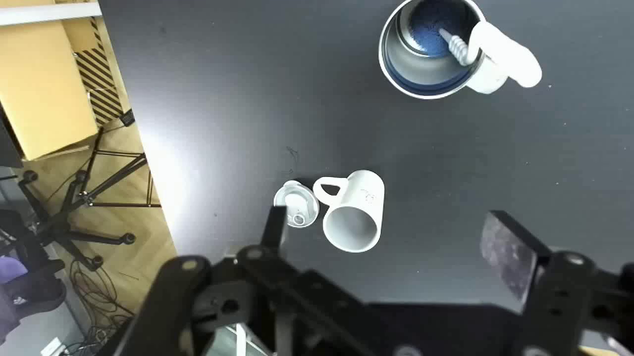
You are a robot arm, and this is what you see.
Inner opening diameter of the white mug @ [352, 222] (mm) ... 76 mm
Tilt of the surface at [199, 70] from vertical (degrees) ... 90°
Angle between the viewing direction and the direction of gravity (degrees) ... 33°
